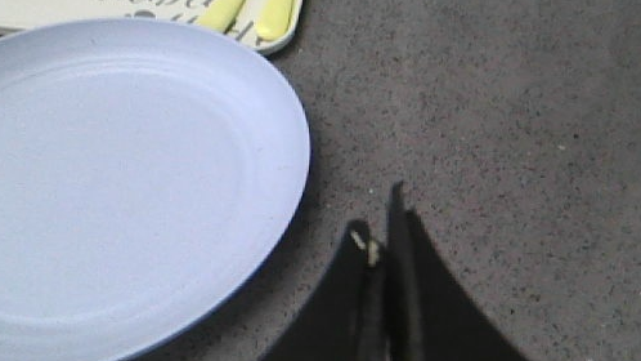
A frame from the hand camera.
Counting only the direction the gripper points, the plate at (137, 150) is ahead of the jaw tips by 8.9 inches.
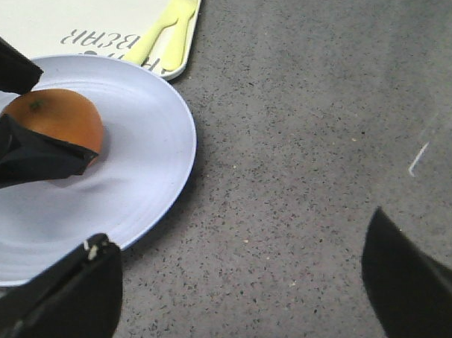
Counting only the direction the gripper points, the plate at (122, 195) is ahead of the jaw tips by 6.7 inches.
